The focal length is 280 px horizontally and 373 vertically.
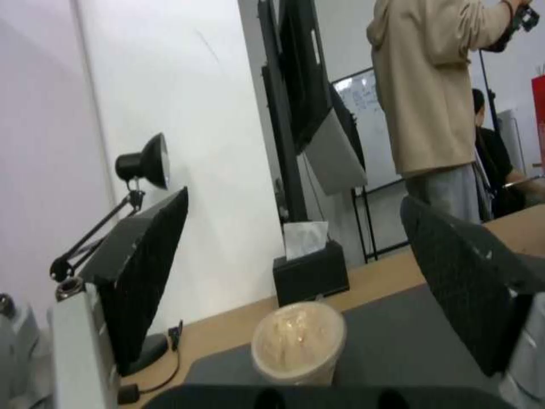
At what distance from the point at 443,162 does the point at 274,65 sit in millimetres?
829

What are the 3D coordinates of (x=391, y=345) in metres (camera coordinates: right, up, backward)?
(0.212, -0.188, -0.489)

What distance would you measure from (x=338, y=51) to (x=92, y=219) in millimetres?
2893

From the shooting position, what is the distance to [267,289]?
38.97 inches

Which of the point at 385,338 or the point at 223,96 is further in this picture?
the point at 223,96

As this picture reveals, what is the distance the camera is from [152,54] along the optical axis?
949 millimetres

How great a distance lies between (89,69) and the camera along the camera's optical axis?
3.162ft

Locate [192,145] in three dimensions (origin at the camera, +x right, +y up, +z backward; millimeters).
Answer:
(-282, 158, -975)

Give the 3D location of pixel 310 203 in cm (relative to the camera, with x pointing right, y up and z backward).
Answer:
(44.6, 1.2, -321.8)

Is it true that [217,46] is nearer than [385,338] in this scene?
No

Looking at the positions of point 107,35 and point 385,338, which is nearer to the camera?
point 385,338

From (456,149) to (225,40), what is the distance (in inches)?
41.23

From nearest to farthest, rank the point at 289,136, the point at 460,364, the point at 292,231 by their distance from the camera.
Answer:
the point at 460,364 < the point at 292,231 < the point at 289,136

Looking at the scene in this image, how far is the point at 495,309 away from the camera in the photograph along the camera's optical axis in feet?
0.25

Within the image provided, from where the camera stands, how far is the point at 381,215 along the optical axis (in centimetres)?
303.6

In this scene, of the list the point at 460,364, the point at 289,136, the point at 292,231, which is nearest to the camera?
the point at 460,364

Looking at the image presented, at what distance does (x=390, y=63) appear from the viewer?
1.36 meters

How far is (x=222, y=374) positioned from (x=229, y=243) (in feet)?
1.53

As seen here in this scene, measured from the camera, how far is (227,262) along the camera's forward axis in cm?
99.7

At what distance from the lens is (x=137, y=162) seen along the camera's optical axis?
742 millimetres

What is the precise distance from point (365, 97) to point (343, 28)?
2.306ft

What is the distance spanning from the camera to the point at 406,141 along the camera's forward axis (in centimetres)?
133.4

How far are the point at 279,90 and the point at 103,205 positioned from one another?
72.2 cm
